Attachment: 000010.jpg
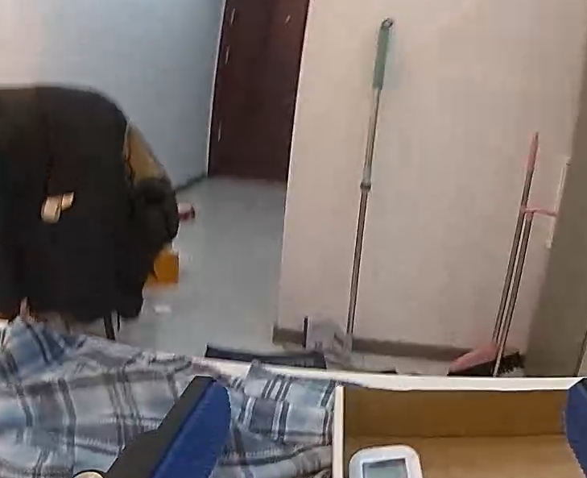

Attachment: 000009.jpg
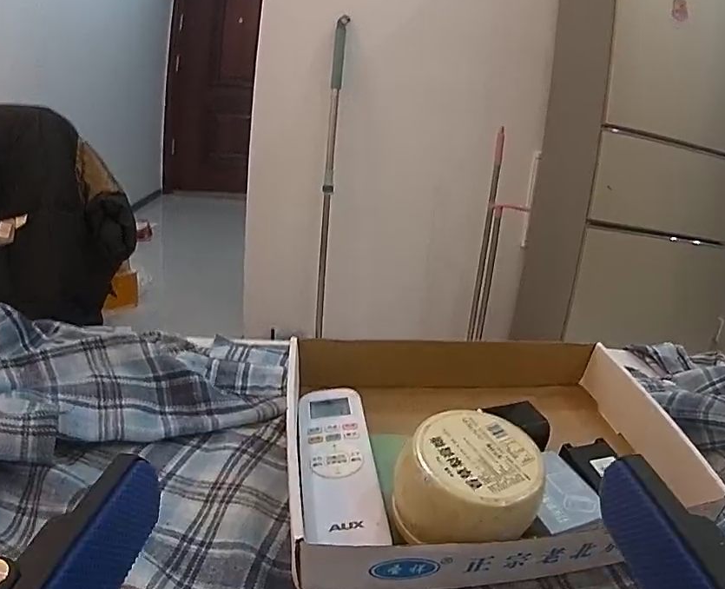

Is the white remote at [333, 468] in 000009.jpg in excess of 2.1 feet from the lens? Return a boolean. false
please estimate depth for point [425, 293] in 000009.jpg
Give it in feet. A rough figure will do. The camera is 6 feet from point [425, 293] in 000009.jpg.
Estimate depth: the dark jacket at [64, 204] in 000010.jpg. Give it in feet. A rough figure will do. Maybe 4 feet.
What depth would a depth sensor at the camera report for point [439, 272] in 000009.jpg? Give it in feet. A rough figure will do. Its depth is about 6 feet.
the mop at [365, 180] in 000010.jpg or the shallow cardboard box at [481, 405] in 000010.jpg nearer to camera Should be the shallow cardboard box.
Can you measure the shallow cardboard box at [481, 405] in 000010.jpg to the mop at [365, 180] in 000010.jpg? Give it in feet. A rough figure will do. Best guess: 4 feet.
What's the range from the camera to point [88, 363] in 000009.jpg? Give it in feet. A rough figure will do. Around 1 foot.
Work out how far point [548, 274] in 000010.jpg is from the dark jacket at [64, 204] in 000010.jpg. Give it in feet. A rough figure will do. Straight line: 5 feet.
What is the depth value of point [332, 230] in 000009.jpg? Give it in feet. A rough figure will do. 6 feet from the camera.
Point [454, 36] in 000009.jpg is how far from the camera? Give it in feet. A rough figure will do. 5 feet, roughly.
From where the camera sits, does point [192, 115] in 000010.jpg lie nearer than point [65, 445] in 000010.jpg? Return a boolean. false
